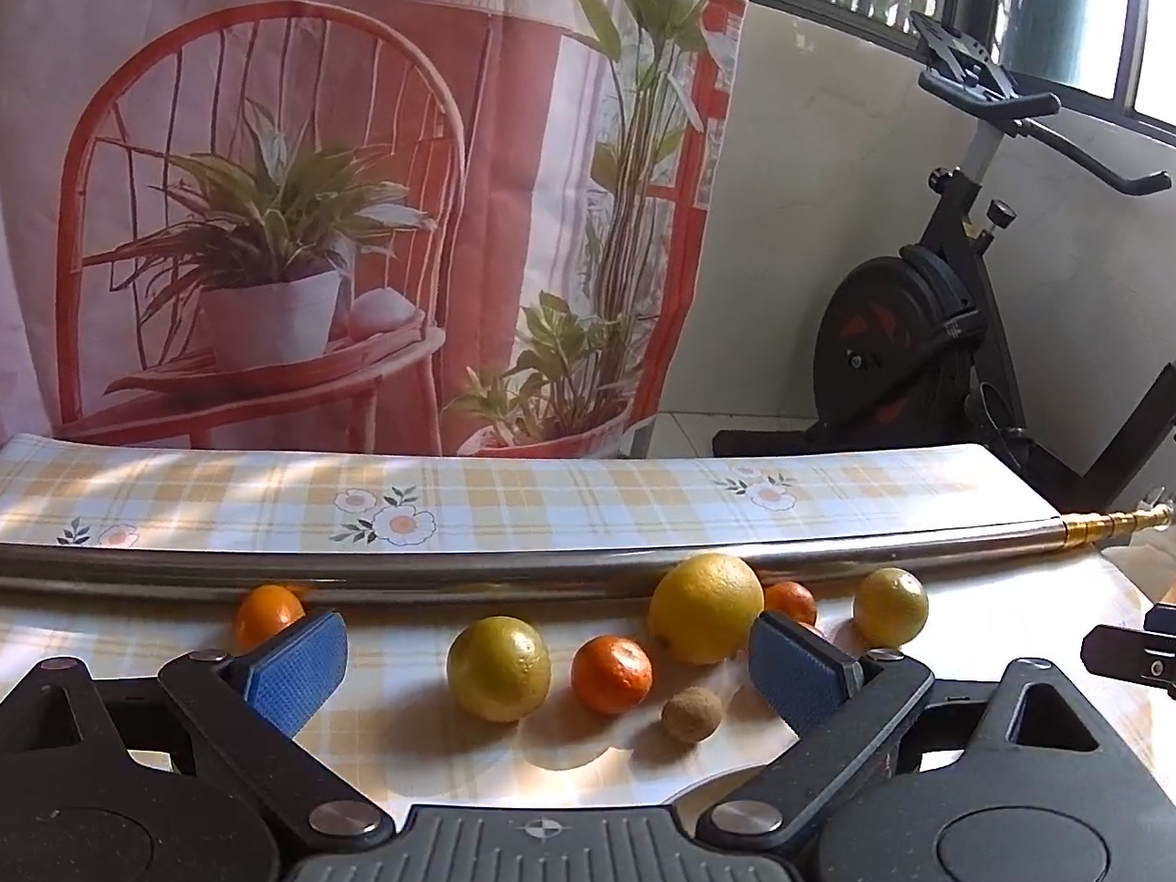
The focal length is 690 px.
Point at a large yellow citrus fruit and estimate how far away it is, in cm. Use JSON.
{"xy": [706, 606], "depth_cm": 32.1}
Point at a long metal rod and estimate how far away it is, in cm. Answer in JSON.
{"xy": [432, 577], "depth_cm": 34.4}
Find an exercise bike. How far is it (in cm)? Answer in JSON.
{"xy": [910, 368], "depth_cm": 116.3}
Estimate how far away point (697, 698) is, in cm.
29.7
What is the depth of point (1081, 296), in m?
1.013
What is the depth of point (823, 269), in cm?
148.0
